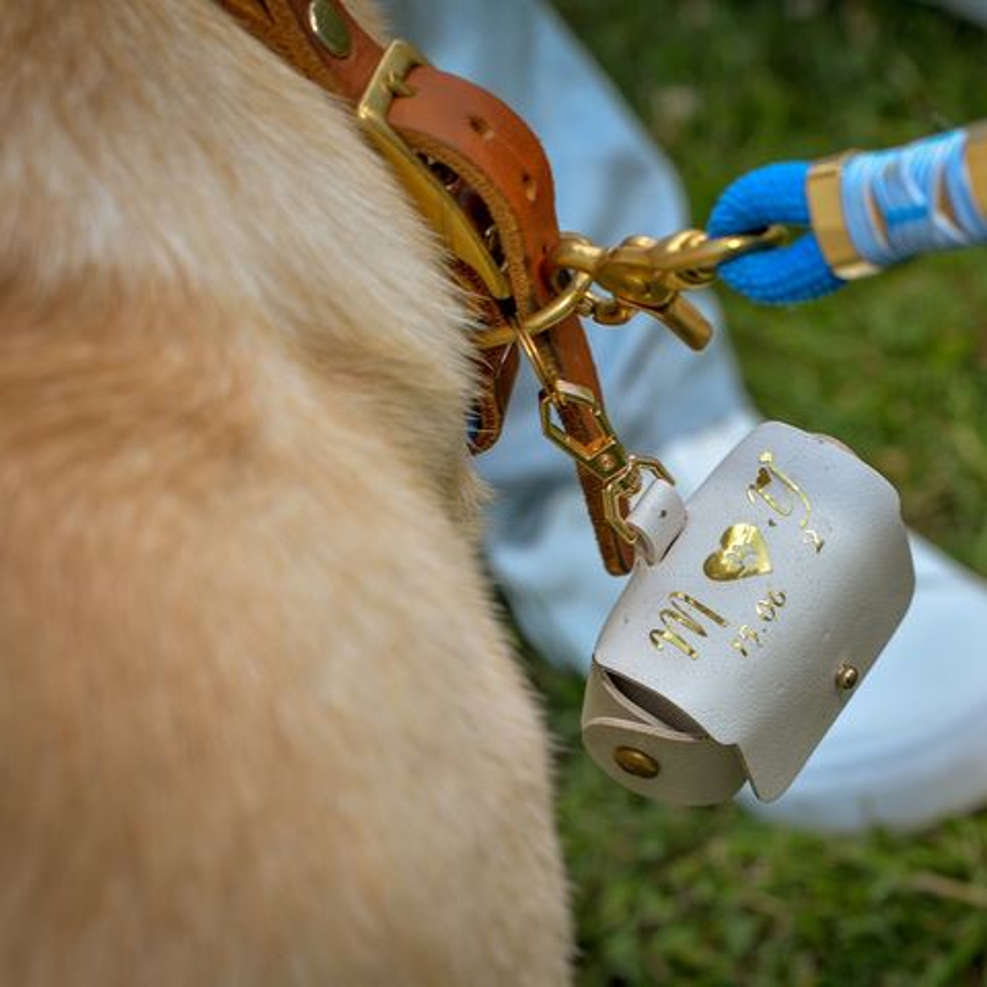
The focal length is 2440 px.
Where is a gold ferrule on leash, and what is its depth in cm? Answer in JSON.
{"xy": [833, 218], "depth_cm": 55.8}
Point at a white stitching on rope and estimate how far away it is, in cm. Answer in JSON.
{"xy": [911, 200], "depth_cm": 55.1}
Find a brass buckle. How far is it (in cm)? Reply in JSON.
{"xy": [422, 171], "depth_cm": 50.5}
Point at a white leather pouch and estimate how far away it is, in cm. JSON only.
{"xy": [747, 619], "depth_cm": 52.1}
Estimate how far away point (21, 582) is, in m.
0.43
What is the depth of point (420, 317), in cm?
50.0
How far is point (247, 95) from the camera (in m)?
0.48
